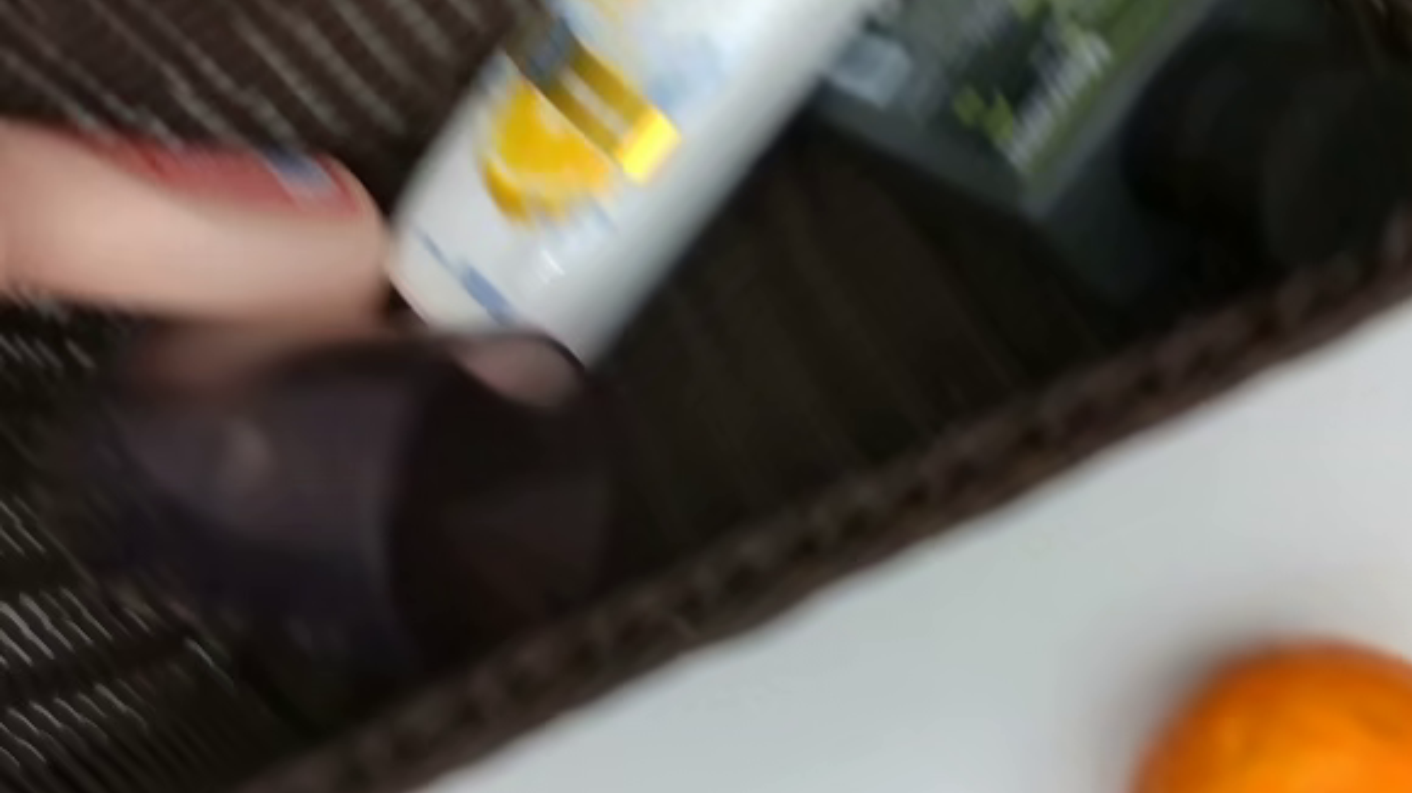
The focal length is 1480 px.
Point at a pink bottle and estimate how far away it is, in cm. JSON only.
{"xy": [213, 237], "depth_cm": 29.3}
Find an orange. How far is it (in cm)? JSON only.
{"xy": [1306, 743], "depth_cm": 27.5}
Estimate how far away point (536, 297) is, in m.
0.30
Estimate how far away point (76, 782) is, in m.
0.28
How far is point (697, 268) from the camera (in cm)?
34.3
